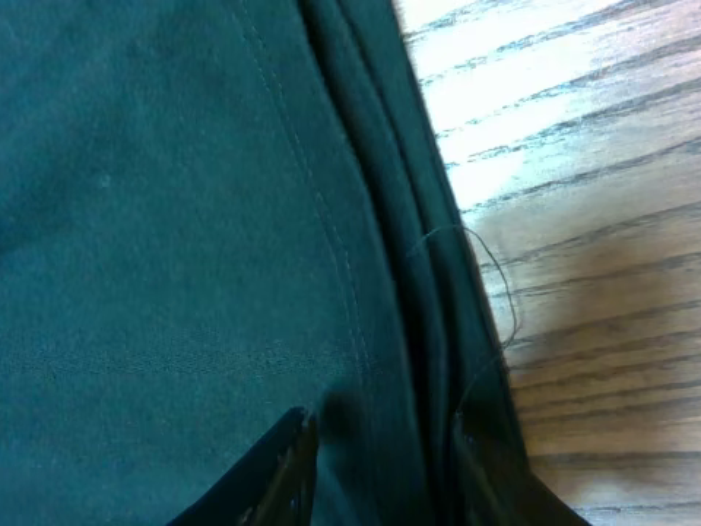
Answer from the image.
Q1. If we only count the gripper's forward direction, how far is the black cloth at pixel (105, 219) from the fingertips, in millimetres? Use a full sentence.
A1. The along-axis distance from the fingertips to the black cloth at pixel (105, 219) works out to 44 millimetres.

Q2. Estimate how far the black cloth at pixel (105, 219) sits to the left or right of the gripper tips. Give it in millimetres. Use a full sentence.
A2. For the fingers to line up with the black cloth at pixel (105, 219), the hand should shift 71 millimetres to the left.

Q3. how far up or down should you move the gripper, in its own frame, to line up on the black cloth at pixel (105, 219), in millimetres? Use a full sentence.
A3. Measured in the wrist cam image, the black cloth at pixel (105, 219)'s vertical distance from the end effector's aim line is 30 millimetres up.

